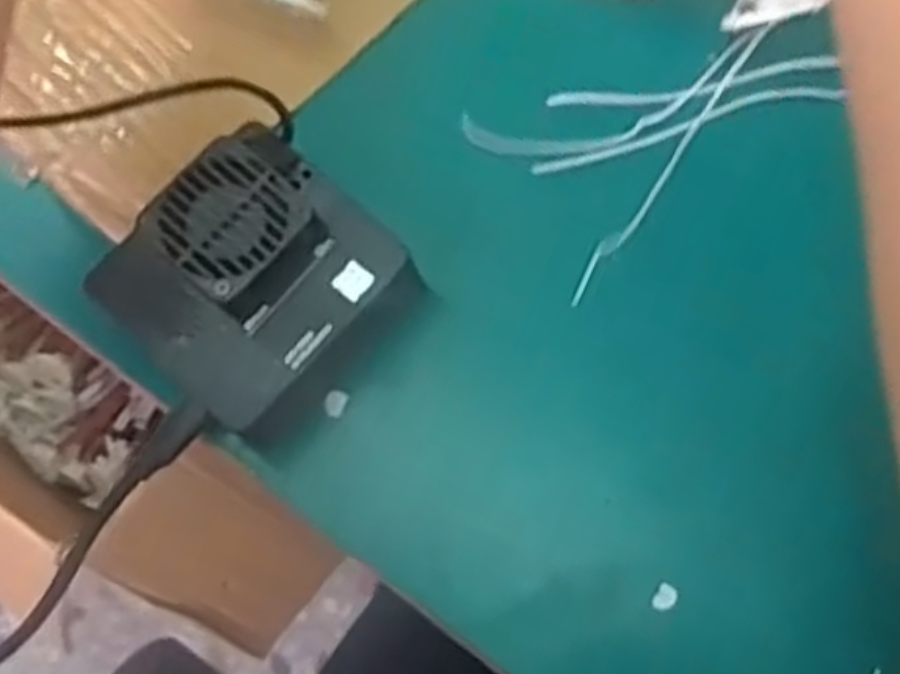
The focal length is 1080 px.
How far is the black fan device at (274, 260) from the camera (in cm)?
33.7
